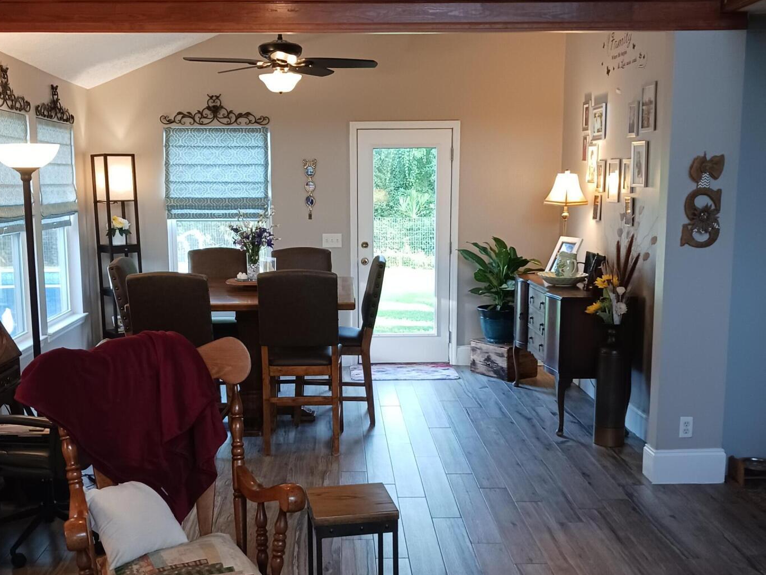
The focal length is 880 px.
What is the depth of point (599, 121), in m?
6.391
